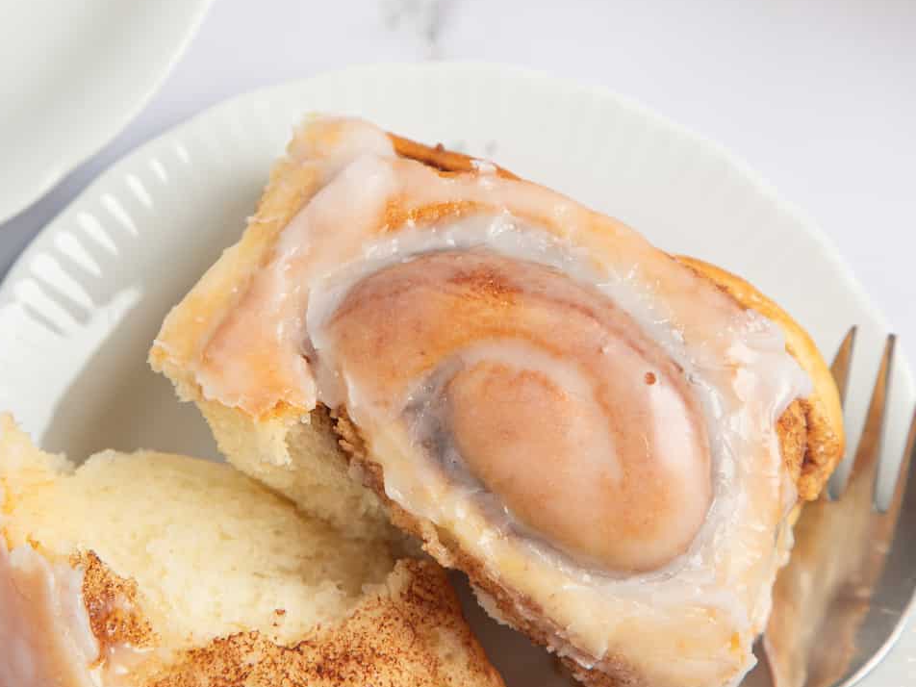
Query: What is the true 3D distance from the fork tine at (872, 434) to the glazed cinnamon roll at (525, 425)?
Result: approximately 2.8 inches
